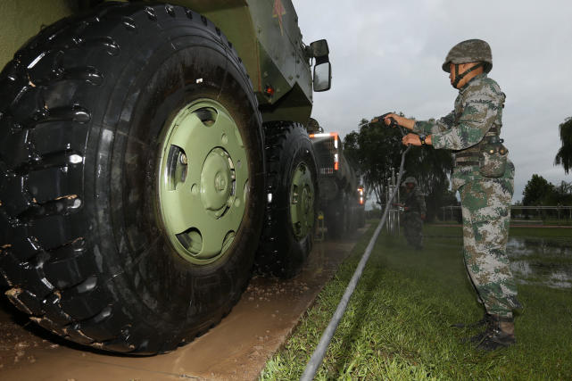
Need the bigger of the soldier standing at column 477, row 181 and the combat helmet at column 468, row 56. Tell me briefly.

The bigger one is the soldier standing.

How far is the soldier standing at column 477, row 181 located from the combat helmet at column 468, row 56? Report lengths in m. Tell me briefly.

Somewhere around 0.73 meters.

